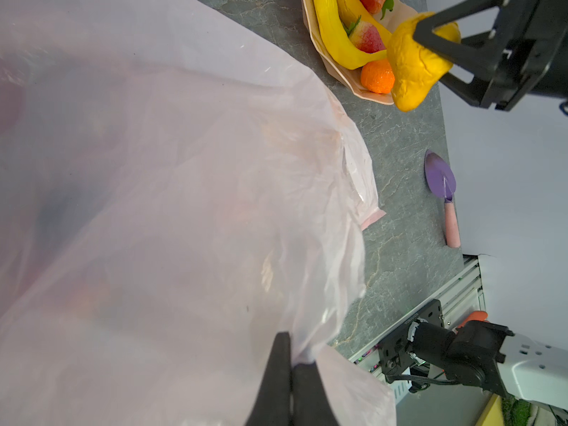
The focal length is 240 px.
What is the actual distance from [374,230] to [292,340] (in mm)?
381

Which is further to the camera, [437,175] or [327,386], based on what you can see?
[437,175]

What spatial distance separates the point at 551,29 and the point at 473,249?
23.75 inches

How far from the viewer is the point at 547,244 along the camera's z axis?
518mm

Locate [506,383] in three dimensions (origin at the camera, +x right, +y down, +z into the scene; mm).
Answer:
(290, 209, 314)

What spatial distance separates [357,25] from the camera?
0.344 metres

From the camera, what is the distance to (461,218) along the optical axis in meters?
0.630

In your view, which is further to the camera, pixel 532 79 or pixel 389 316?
pixel 389 316

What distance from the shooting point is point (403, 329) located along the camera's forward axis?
1.424 ft

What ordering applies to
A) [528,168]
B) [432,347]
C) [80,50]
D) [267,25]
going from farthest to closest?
1. [528,168]
2. [432,347]
3. [267,25]
4. [80,50]

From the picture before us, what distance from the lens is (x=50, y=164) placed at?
19.6 centimetres

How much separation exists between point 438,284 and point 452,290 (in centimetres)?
6.0

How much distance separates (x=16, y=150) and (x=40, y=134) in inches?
0.76

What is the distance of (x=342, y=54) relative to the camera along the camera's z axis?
32.5cm

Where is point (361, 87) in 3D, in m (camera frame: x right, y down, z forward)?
(0.117, -0.176, 0.357)

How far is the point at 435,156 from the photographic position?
1.770 ft

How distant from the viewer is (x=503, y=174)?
539mm

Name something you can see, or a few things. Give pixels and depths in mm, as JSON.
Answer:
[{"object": "purple trowel", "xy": [441, 176], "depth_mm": 529}, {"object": "yellow pear", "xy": [410, 66], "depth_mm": 214}]
